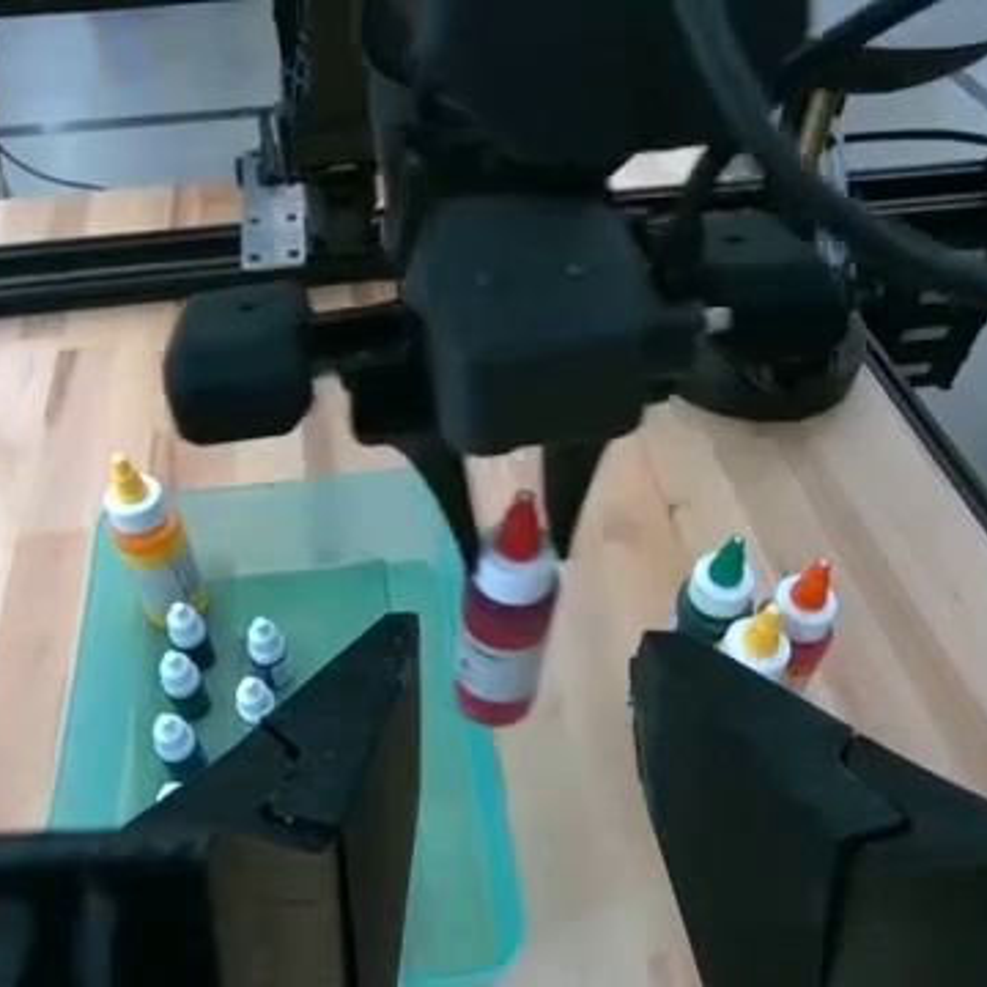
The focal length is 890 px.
A curtain drawn across the picture starting from the right side would cover which first, the orange-tipped bottle @ (807, 599) or the red-tipped bottle @ (508, 599)? Answer: the orange-tipped bottle
Which half of the frame is the worse place to drop a tool that must not touch the orange-tipped bottle @ (807, 599), right or left? Answer: right
Which way should I push the red-tipped bottle @ (508, 599) to get it farther from the yellow-tipped bottle @ (149, 533): right or left, from the camera's view? Answer: right
